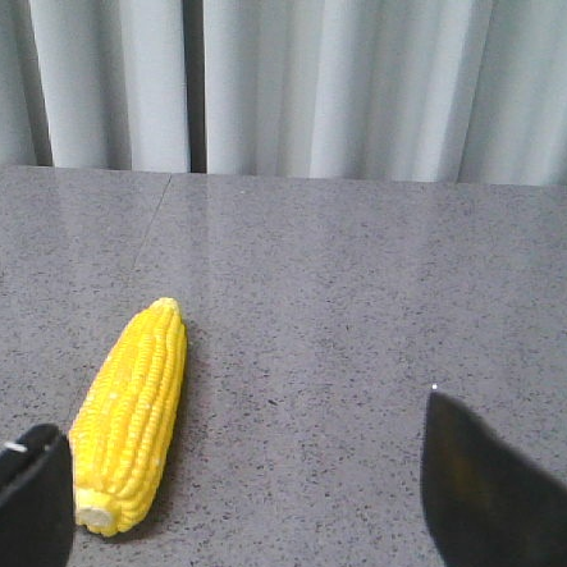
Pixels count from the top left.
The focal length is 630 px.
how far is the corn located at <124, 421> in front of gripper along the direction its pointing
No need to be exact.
18 cm
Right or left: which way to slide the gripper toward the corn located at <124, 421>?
Left
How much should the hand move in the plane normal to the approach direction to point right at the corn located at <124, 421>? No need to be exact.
Left by 6 cm / down by 10 cm
